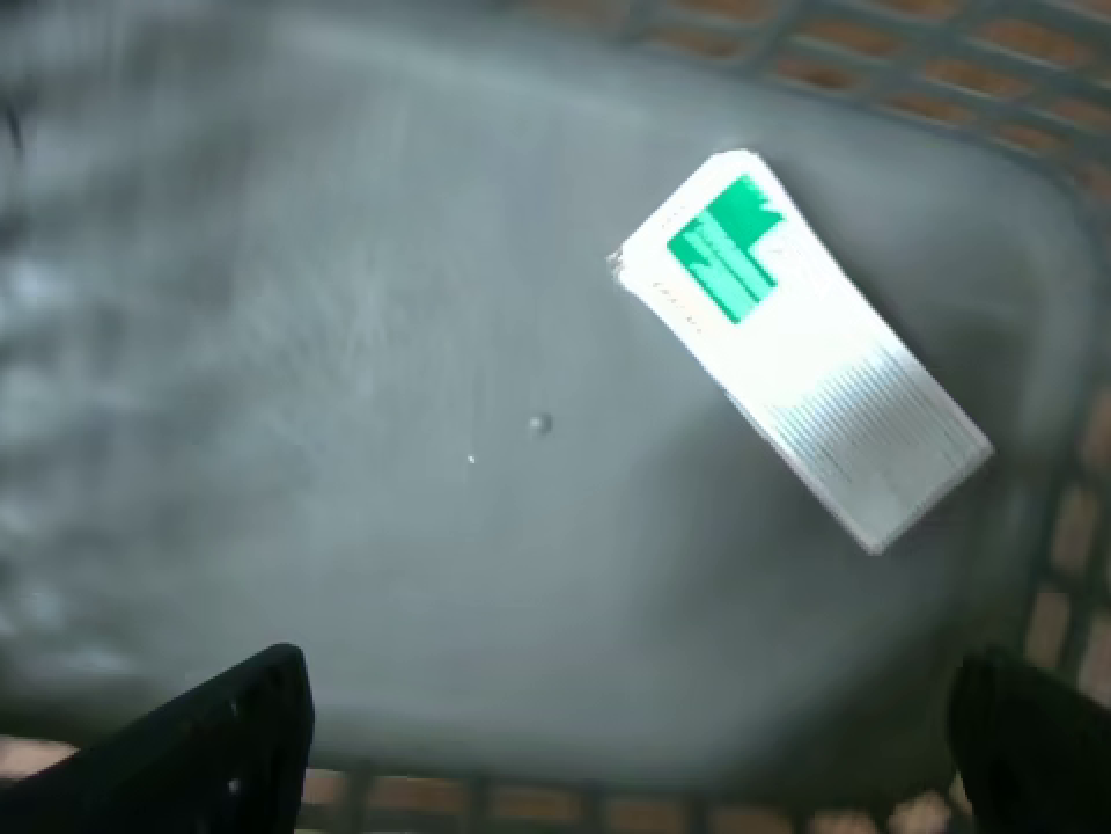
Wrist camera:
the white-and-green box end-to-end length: 129 mm
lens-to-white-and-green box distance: 225 mm
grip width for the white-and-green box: 50 mm
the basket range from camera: 224 mm
